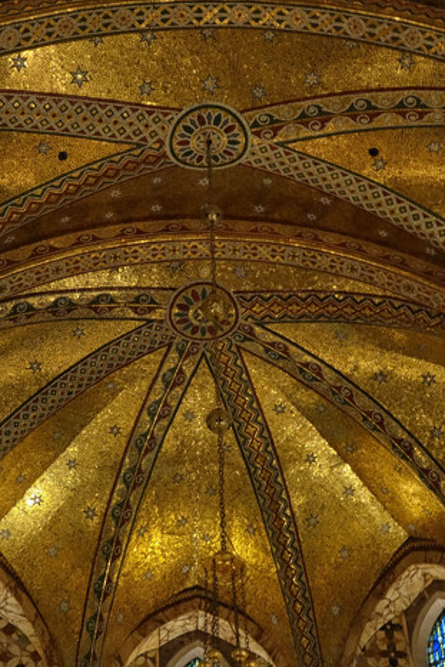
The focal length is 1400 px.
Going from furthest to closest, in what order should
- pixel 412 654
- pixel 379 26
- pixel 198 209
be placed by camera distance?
1. pixel 412 654
2. pixel 198 209
3. pixel 379 26

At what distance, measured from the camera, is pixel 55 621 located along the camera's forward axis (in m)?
14.3

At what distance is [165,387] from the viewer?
46.6ft

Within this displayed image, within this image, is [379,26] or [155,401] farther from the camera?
[155,401]

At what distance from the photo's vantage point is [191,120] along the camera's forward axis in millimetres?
11134

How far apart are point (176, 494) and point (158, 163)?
4654 millimetres

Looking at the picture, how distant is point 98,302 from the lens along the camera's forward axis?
513 inches

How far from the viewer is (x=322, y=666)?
1415 centimetres

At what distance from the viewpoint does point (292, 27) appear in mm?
10190

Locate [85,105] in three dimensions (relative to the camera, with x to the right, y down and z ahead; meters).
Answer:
(-1.06, -1.77, 10.88)

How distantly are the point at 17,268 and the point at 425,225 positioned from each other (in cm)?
343

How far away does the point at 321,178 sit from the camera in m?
11.5

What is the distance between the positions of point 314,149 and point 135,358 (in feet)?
11.4

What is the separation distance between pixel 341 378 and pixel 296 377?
0.44m

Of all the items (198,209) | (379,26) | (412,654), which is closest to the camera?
(379,26)

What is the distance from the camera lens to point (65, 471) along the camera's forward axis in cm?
1442

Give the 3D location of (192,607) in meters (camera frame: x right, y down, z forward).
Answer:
(-0.32, 2.92, 14.93)

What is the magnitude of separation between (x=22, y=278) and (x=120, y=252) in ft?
2.93

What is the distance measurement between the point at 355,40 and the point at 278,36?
0.61 meters

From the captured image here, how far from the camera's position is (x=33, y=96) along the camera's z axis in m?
10.7

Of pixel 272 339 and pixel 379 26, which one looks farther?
pixel 272 339

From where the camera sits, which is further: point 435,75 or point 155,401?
point 155,401

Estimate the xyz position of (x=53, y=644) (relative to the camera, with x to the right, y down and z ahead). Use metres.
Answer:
(-1.71, 3.16, 14.15)
